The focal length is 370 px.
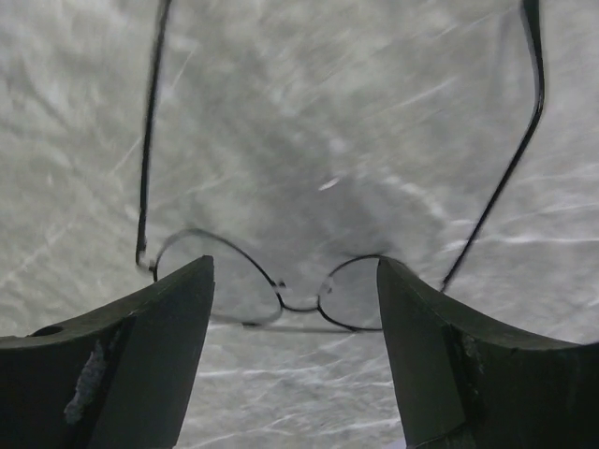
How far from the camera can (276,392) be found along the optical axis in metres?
0.27

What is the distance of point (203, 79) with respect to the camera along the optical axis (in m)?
0.15

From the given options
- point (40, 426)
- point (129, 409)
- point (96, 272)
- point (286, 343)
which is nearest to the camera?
point (40, 426)

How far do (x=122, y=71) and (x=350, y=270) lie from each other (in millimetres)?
150

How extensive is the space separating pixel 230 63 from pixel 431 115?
0.09 metres

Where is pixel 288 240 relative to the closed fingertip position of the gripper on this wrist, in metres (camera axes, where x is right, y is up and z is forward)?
(-0.004, 0.009, 0.048)

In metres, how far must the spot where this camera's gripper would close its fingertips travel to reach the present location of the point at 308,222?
0.05

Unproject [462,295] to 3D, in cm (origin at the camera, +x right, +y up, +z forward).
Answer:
(10.3, -4.8, 24.2)

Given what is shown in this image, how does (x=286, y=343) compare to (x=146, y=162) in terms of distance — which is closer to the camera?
(x=146, y=162)

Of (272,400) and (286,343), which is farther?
(272,400)

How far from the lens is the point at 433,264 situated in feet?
0.73

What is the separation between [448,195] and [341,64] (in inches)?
3.63

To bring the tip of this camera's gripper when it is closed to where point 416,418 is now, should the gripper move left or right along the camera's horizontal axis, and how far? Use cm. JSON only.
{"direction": "right", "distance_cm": 3.5}

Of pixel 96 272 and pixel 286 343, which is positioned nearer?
pixel 96 272

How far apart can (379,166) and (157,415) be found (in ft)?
0.46

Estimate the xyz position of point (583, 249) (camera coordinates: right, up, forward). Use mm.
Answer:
(181, -18, 238)

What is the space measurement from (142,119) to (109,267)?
82 millimetres

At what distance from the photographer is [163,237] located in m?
0.18

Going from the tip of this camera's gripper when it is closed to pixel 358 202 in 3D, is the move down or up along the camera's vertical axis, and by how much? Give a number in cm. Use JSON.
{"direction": "up", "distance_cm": 2.9}

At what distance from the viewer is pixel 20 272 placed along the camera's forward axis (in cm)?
18.1

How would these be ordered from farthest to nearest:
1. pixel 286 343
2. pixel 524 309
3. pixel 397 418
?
pixel 397 418
pixel 524 309
pixel 286 343

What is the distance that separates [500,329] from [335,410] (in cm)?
24.6

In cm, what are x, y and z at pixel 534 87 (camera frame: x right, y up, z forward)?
(10.9, 6.4, 17.4)

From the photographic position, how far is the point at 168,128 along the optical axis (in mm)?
157

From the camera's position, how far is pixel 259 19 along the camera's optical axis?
0.14 metres

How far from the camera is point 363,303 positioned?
232 mm

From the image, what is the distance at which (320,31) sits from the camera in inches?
5.77
